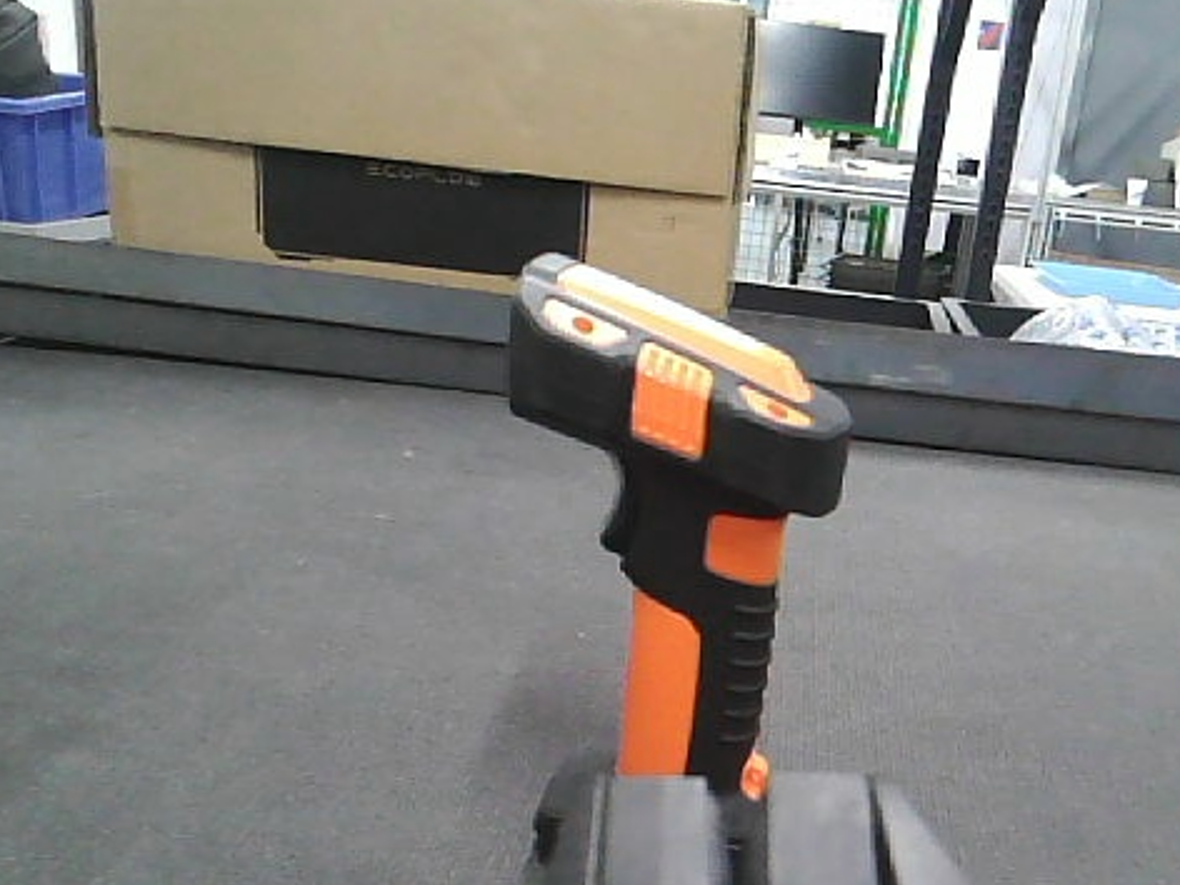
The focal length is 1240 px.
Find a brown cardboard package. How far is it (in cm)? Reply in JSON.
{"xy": [588, 106], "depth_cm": 91.6}
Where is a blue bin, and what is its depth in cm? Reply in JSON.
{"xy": [16, 158], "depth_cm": 162.1}
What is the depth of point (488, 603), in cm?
58.7
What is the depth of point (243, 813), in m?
0.407
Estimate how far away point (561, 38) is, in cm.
90.0
